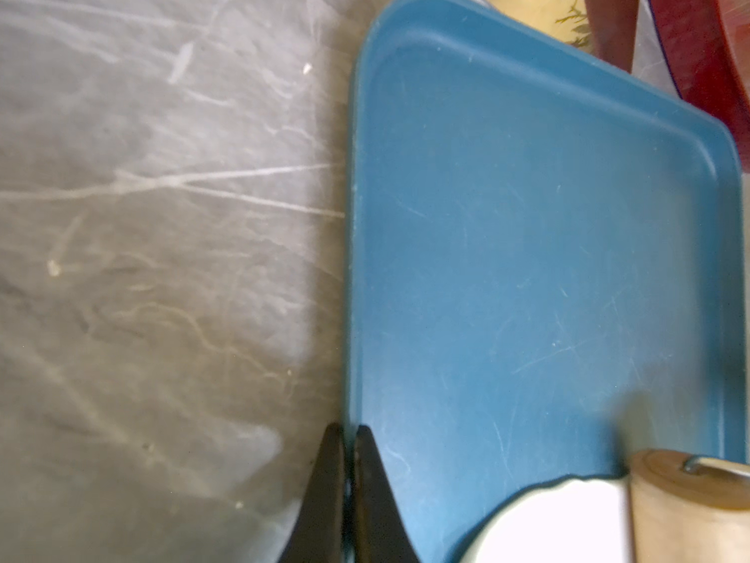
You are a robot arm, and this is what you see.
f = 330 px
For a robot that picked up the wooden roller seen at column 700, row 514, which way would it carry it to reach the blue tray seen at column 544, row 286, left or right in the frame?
left
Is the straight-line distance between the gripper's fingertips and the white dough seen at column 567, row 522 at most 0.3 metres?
yes
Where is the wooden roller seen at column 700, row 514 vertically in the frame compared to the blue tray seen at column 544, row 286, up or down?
down
